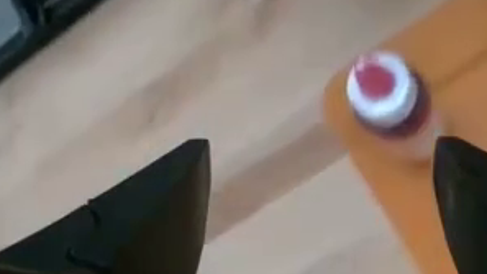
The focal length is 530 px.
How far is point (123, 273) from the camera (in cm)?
6.4
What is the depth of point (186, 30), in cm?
40.6
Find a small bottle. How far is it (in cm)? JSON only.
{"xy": [389, 94], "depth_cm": 21.7}
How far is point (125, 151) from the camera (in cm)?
39.6
